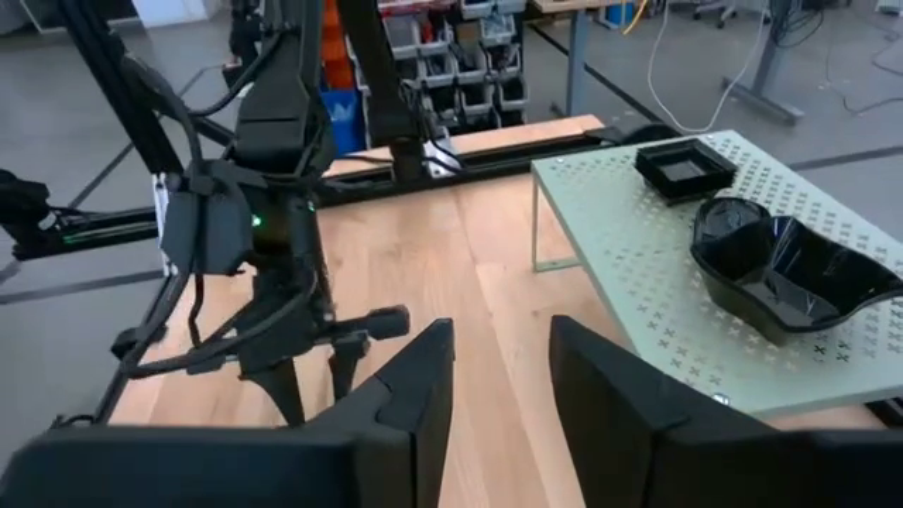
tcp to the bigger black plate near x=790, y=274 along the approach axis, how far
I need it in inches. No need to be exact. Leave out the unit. 8
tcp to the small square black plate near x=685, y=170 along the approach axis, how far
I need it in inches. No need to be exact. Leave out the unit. 12
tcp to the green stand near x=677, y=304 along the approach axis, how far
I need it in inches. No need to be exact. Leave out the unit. 8
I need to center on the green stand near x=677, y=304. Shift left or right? right
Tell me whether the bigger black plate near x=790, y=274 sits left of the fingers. no
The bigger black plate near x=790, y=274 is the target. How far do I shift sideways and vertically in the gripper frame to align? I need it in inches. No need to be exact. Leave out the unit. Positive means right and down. 9, 3
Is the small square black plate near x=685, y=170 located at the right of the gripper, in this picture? yes
